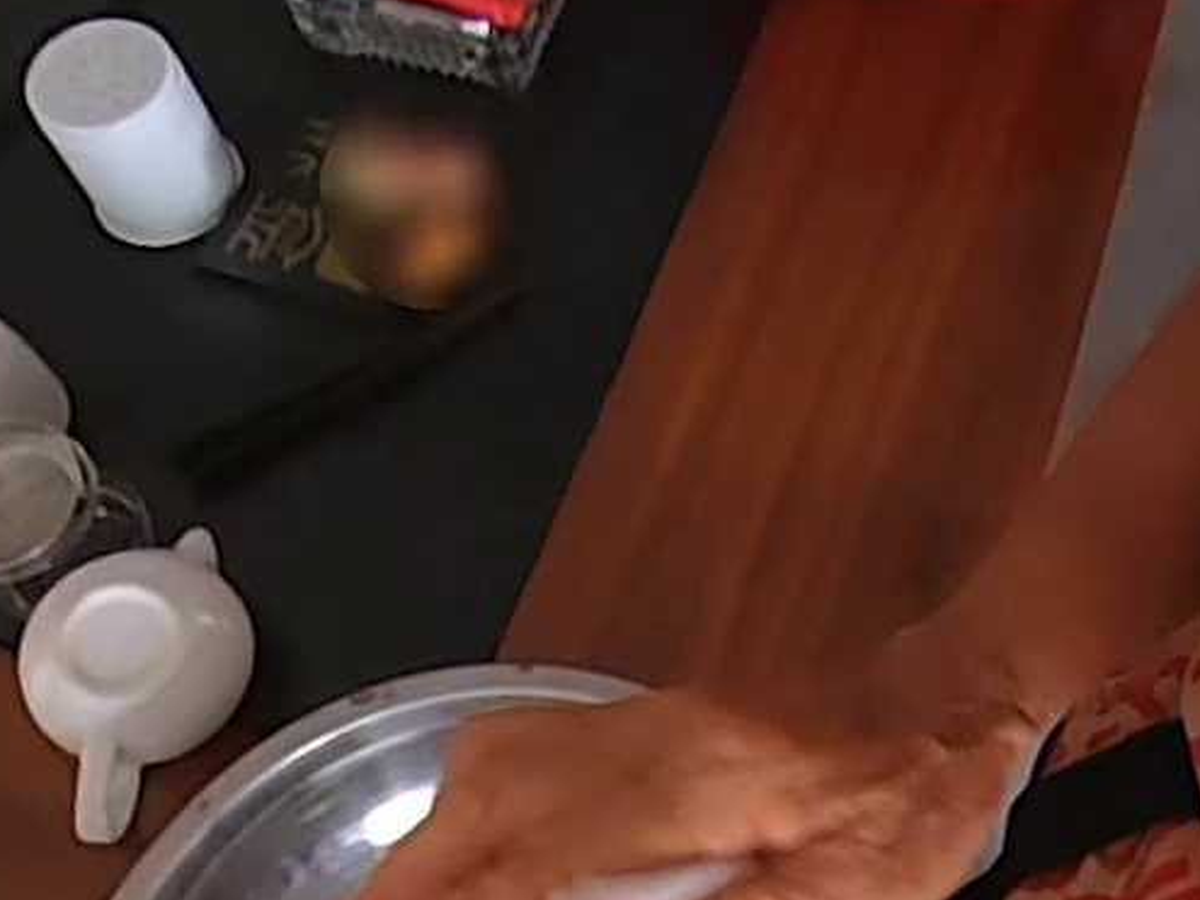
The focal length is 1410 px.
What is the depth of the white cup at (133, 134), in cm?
62.7
